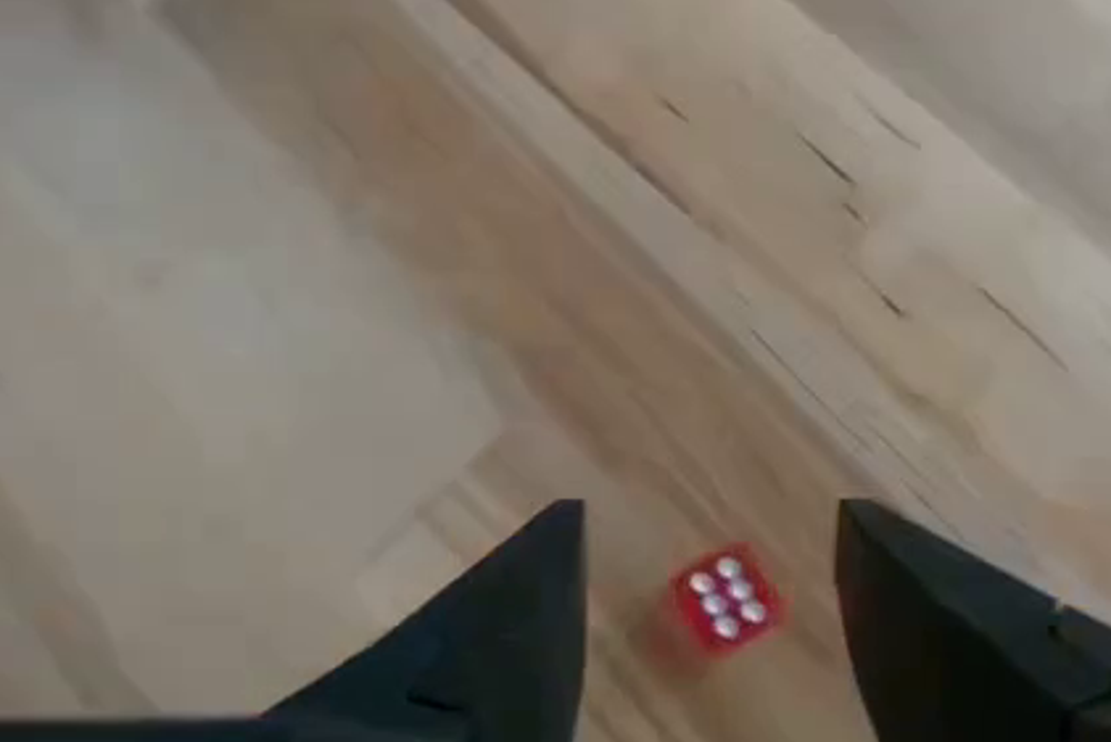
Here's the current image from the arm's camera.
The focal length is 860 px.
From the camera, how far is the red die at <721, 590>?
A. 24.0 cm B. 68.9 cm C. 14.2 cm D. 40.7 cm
C. 14.2 cm
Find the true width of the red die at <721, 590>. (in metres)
0.014 m
